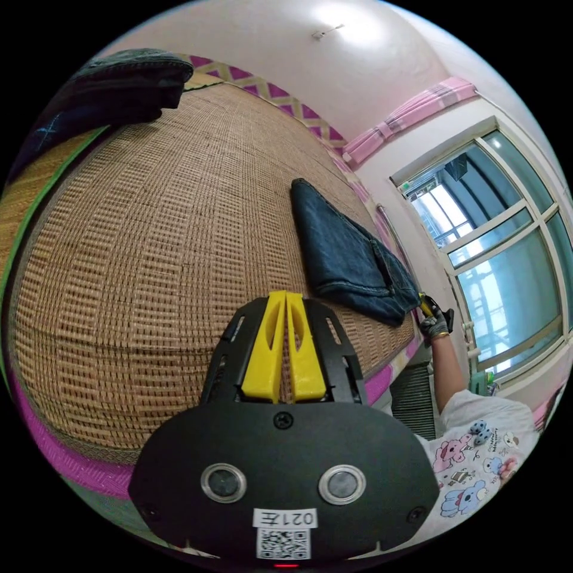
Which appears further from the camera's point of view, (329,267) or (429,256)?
(429,256)

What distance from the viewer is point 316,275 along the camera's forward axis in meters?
0.226

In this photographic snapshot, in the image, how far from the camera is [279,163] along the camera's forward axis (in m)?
0.332

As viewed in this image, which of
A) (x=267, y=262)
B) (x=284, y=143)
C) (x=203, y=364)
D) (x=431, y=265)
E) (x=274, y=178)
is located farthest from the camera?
(x=431, y=265)

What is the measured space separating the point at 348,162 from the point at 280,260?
204.2 cm

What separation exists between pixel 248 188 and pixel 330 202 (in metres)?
0.290

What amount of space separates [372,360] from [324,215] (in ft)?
0.979

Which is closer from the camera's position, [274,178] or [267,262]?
[267,262]

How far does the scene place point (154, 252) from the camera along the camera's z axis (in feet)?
0.379

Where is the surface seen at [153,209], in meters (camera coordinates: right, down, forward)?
(-0.138, -0.082, 0.122)

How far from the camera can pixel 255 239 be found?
7.76 inches

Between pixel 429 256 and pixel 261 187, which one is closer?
pixel 261 187

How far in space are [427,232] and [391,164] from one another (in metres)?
0.787

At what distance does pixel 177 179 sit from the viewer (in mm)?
149

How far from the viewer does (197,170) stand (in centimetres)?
17.4

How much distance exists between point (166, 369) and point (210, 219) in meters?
0.154

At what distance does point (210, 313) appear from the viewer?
0.134 m

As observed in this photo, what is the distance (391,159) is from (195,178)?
1.886 metres

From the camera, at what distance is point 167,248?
12.5 cm

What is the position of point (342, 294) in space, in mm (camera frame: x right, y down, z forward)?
(78, 5, 245)

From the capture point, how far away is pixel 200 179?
173mm

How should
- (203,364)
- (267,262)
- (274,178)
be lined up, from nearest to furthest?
(203,364)
(267,262)
(274,178)

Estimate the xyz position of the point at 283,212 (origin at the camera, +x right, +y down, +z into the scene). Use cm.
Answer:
(-1.3, -12.9, 25.6)
